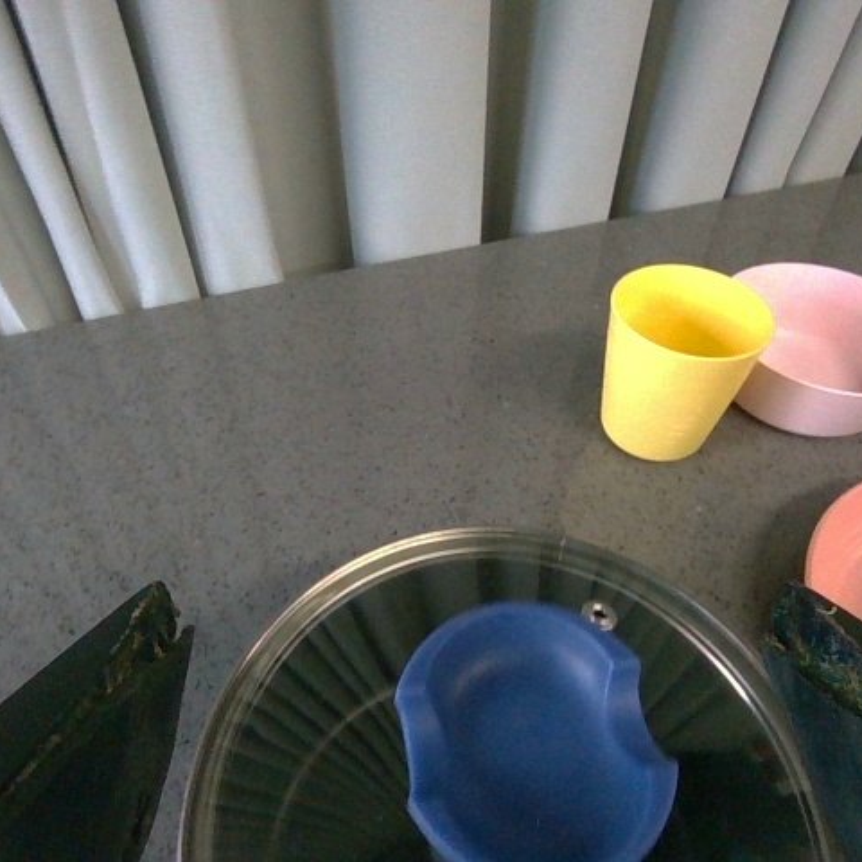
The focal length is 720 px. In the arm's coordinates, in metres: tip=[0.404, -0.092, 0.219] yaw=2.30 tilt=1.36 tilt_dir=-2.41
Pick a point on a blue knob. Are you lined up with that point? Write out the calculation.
Blue knob: at (534, 737)
Spot straight below the gripper: (438, 779)
Offset right in the image: about 0.023 m
Offset up in the image: about 0.012 m
Image right, in the arm's axes = (cos(yaw), sin(yaw)) = (cos(2.30), sin(2.30)) = (-0.666, 0.746)
Image up, in the arm's axes = (-sin(yaw), cos(yaw)) = (-0.746, -0.666)
Move = offset right * image right + offset up * image up = 0.023 * (-0.666, 0.746) + 0.012 * (-0.746, -0.666) = (-0.024, 0.009) m
Goal = tip + move = (0.404, -0.092) + (-0.024, 0.009) = (0.380, -0.083) m
Length of the move = sqrt((-0.024)^2 + 0.009^2) = 0.026 m
Lined up (within 0.02 m)? 0.026 >= 0.02, so no
